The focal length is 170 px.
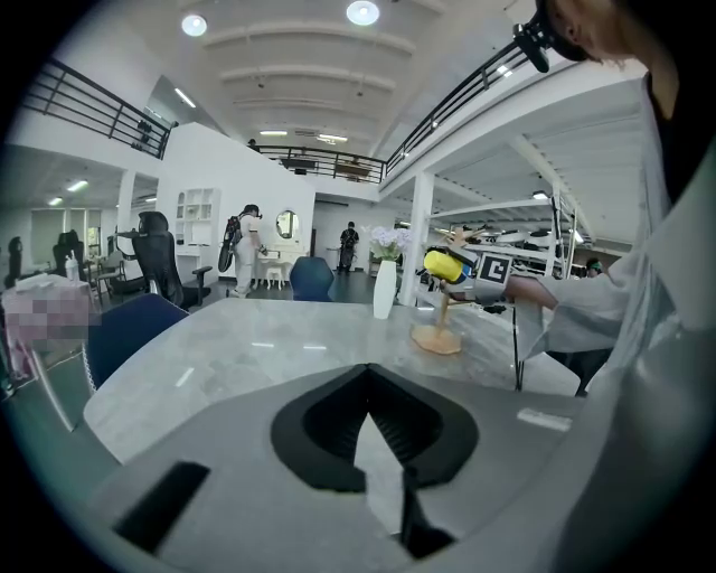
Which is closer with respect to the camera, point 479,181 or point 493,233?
point 493,233

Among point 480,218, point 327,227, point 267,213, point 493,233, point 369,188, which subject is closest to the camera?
point 493,233

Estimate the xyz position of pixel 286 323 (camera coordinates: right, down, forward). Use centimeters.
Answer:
(-23.3, 12.5, 48.3)

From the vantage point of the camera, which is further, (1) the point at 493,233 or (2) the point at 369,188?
(2) the point at 369,188

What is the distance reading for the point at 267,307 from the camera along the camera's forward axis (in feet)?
1.89

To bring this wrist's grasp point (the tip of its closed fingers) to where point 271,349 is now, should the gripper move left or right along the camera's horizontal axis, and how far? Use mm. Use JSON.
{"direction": "left", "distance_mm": 223}

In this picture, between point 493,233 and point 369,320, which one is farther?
point 493,233

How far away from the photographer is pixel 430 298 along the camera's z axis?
8.673ft

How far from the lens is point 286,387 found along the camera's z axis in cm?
25.9

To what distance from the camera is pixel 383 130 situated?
469.8 cm

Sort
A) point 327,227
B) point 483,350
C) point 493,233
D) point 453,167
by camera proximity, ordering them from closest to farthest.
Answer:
1. point 483,350
2. point 493,233
3. point 453,167
4. point 327,227

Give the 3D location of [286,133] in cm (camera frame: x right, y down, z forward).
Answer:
(-313.7, -615.3, 523.7)

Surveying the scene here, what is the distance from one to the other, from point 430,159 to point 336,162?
3.25 m

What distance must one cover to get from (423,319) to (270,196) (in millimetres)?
3514

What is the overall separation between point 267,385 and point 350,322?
1.081ft

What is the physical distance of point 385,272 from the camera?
0.58 m

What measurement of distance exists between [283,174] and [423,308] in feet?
11.73

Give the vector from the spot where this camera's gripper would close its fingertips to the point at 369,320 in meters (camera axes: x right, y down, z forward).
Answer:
(0.015, 0.079, 0.479)

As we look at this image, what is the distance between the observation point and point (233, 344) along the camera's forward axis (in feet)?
1.10

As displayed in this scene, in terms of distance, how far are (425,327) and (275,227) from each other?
131.52 inches

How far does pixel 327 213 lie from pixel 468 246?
4.51 metres

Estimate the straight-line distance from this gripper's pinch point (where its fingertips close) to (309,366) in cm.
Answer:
27.5

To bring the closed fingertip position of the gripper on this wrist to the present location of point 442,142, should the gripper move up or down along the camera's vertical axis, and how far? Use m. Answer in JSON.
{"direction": "up", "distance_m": 2.053}

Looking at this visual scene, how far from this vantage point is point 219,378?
23.2 cm

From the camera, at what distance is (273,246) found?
2937mm

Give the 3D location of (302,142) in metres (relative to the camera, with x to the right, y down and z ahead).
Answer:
(-2.490, -5.773, 5.530)

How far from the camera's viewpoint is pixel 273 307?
582 mm
